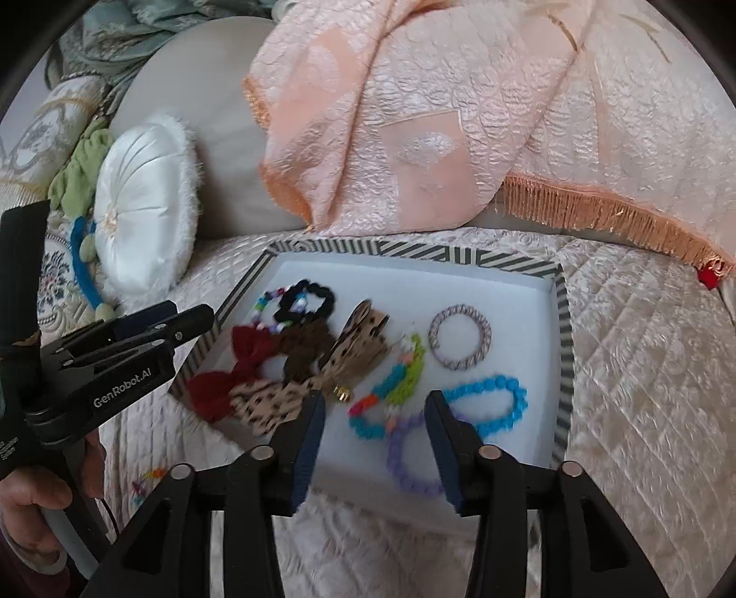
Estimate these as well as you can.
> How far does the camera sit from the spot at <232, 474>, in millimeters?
65mm
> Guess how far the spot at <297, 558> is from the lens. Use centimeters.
15.0cm
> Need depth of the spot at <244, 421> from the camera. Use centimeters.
18.7cm
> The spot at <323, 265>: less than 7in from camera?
nope
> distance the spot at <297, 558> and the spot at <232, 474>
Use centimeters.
15.5cm
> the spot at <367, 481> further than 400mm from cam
nope
